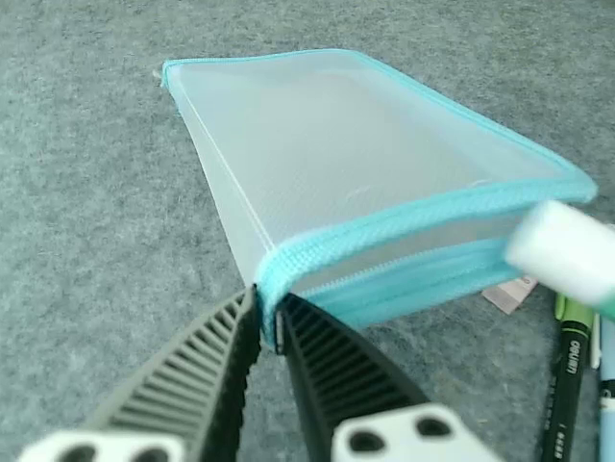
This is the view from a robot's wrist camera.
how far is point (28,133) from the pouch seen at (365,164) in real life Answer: 17.3 centimetres
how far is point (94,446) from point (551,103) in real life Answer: 26.2 centimetres
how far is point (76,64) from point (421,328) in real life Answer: 23.8 centimetres
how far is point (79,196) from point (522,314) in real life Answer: 20.4 centimetres
